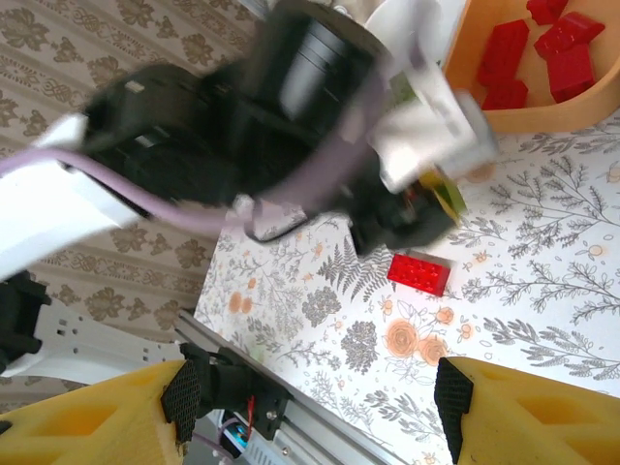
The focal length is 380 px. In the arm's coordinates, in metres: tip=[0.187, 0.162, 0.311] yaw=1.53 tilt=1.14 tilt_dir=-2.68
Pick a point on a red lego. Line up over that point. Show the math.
Red lego: pixel (418, 272)
Spot straight below the gripper: (607, 404)
Gap right in the image ≈ -0.124 m
Gap up in the image ≈ 0.136 m
Image right, in the arm's axes = (cos(yaw), sin(yaw)) = (cos(1.53), sin(1.53)) = (0.041, 0.999)
Image up, in the arm's axes = (-sin(yaw), cos(yaw)) = (-0.999, 0.041)
Move = gap right · image right + gap up · image up = -0.124 · (0.041, 0.999) + 0.136 · (-0.999, 0.041) = (-0.141, -0.118) m
Goal = tip + move = (0.187, 0.162) + (-0.141, -0.118) = (0.046, 0.044) m
Distance to move = √((-0.141)² + (-0.118)²) = 0.184 m
Lined up before moving (within 0.02 m)? 0.184 ≥ 0.02, so no
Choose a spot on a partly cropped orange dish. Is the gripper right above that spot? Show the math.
Partly cropped orange dish: pixel (523, 121)
Spot straight below the gripper: (607, 404)
Gap right in the image ≈ 0.020 m (measured in the arm's xy plane; from this camera angle, the point appears left of the landing spot)
Gap up in the image ≈ 0.236 m
Image right, in the arm's axes = (cos(yaw), sin(yaw)) = (cos(1.53), sin(1.53)) = (0.041, 0.999)
Image up, in the arm's axes = (-sin(yaw), cos(yaw)) = (-0.999, 0.041)
Move = gap right · image right + gap up · image up = 0.020 · (0.041, 0.999) + 0.236 · (-0.999, 0.041) = (-0.235, 0.030) m
Goal = tip + move = (0.187, 0.162) + (-0.235, 0.030) = (-0.048, 0.192) m
Distance to move = √((-0.235)² + 0.030²) = 0.237 m
Lined up (within 0.02 m)? 0.237 ≥ 0.02, so no
